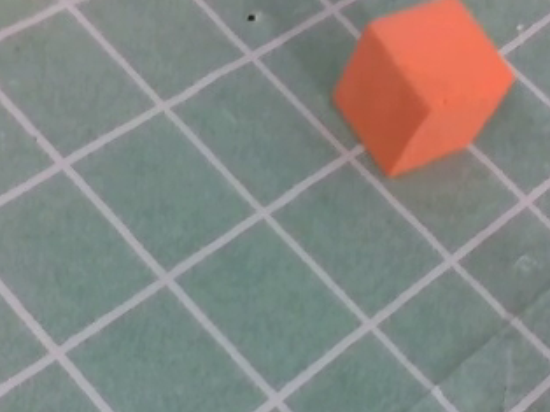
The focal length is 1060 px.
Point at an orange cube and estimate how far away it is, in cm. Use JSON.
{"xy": [424, 81], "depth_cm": 32.2}
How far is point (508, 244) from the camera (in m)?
0.35
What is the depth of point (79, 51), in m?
0.34
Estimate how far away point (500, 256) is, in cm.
34.7
